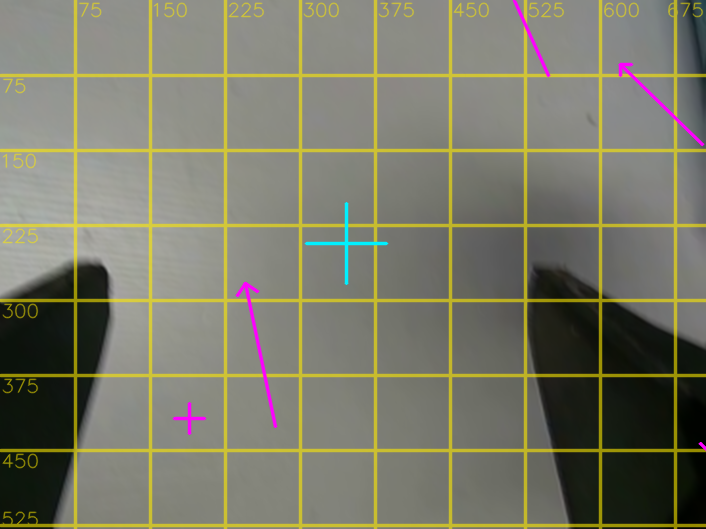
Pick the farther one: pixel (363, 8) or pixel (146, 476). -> Pixel (363, 8)
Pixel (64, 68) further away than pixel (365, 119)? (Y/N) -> N
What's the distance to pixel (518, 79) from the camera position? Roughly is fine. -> Approximately 559 millimeters
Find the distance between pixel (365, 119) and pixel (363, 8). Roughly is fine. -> Approximately 79 millimeters
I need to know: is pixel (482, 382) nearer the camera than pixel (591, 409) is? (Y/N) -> N
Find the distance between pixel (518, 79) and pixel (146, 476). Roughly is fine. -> Approximately 379 millimeters
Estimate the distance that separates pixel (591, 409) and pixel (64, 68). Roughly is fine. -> Approximately 341 millimeters
